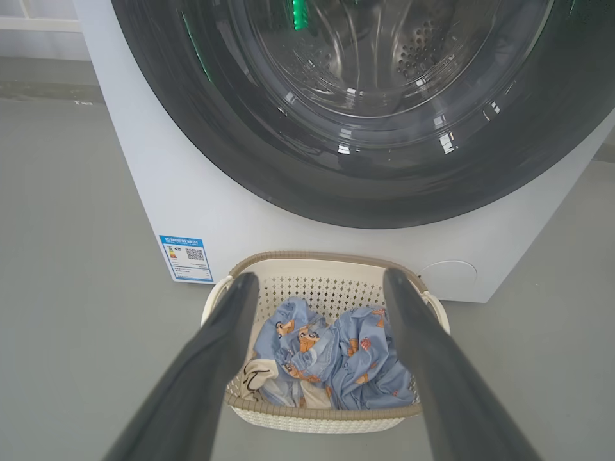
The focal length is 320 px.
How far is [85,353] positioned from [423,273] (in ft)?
1.76

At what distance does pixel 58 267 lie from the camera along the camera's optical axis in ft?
2.00

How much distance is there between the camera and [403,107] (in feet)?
1.24

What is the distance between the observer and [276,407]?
343mm

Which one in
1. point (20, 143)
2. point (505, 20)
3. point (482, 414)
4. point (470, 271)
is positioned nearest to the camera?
point (482, 414)

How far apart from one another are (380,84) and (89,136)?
957 mm

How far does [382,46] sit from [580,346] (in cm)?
61.1

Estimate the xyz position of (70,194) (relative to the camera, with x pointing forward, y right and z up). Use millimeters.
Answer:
(770, -555, 84)

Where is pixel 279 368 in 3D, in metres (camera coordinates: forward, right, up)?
(0.423, -0.037, -0.180)

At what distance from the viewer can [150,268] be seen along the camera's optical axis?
61.9 cm

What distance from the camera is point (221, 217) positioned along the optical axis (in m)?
0.47

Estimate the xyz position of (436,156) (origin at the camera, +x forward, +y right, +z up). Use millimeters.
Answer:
(361, 148, 85)

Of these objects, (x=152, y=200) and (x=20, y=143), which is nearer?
(x=152, y=200)

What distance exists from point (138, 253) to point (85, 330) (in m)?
0.17

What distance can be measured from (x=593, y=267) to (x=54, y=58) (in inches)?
70.05

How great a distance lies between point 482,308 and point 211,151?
1.805 feet

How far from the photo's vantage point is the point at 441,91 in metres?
0.36

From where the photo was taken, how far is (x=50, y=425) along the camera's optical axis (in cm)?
42.4

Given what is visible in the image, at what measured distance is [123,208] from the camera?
0.74 meters

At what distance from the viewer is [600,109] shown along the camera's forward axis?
0.925 ft

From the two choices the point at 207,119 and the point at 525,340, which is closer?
the point at 207,119

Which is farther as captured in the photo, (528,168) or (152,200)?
(152,200)

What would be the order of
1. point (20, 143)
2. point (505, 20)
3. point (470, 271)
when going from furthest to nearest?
point (20, 143), point (470, 271), point (505, 20)
